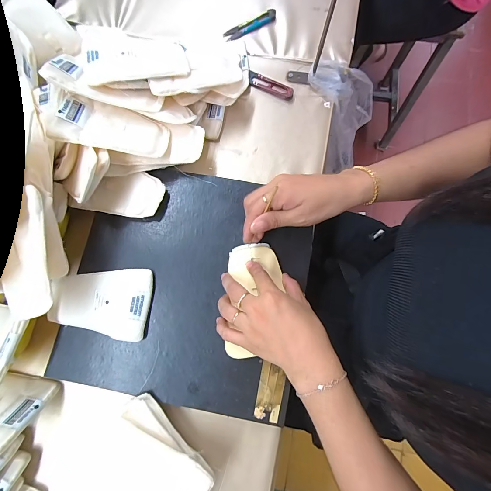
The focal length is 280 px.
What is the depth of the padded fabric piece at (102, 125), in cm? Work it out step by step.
Edge pixels: (35, 101), (167, 147)
True size ≈ 17.7 cm
Apparent size = sqrt((167 - 35)^2 + (147 - 101)^2) = 140 px
Depth = focal length * true size / apparent size = 280 * 17.7 / 140 = 35.4 cm
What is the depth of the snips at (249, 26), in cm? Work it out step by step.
Edge pixels: (223, 37), (275, 11)
True size ≈ 10.1 cm
Apparent size = sqrt((275 - 223)^2 + (37 - 11)^2) = 58 px
Depth = focal length * true size / apparent size = 280 * 10.1 / 58 = 48.8 cm
